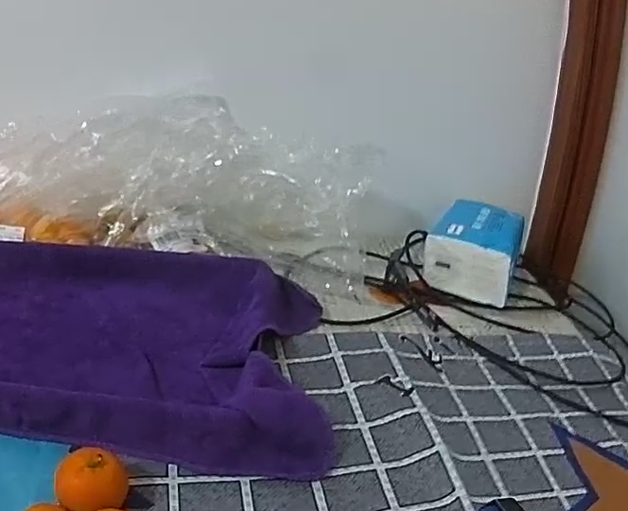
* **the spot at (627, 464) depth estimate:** 369mm
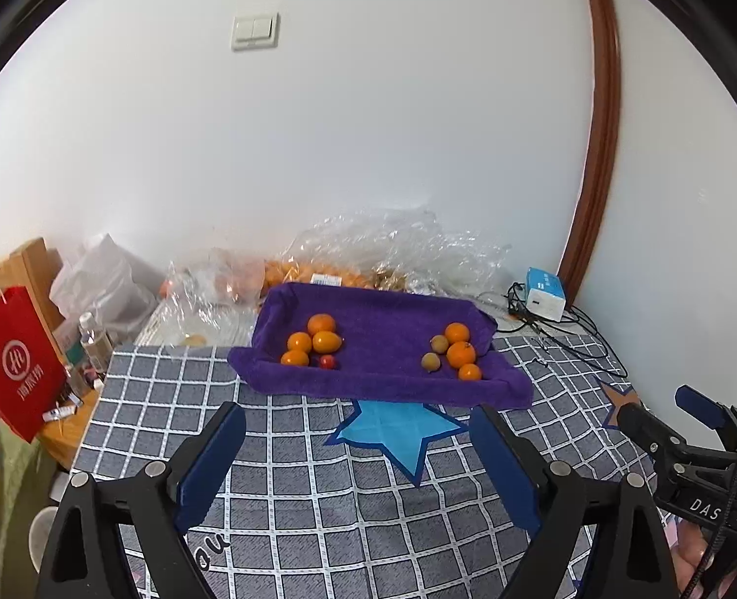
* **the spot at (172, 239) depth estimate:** 558mm
